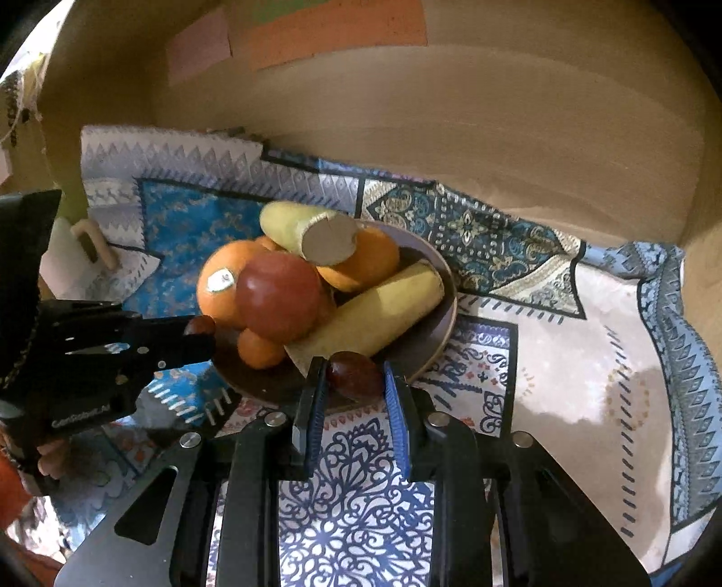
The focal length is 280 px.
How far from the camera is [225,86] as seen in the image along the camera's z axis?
257 millimetres

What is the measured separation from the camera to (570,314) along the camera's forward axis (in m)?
0.18

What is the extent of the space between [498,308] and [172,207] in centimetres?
34.5

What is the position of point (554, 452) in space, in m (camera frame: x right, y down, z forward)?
(0.118, 0.090, 0.113)

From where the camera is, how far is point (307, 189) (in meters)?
0.30

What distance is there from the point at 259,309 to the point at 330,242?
51mm

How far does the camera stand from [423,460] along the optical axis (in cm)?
6.3

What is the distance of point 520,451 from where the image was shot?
5.8cm

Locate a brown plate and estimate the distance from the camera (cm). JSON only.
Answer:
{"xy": [446, 302], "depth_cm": 18.2}

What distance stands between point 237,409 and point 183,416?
4.2cm

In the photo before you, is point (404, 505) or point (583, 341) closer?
point (404, 505)

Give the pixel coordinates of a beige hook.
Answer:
(99,242)

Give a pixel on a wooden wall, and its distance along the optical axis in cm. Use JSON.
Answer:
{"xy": [497, 136], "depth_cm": 20.0}

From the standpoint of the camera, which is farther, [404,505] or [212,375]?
[212,375]

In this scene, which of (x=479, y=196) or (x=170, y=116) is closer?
(x=479, y=196)

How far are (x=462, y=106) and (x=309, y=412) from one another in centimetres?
26.4

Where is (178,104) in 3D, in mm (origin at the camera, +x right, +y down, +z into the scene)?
(-275, -308, 294)

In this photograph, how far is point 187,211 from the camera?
264mm

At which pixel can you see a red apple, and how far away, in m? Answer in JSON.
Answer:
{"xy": [277, 295], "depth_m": 0.130}

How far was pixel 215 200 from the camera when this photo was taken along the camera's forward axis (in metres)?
0.26

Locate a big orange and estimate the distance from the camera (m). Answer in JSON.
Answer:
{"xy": [221, 282], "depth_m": 0.159}

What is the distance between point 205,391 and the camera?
17.3 cm
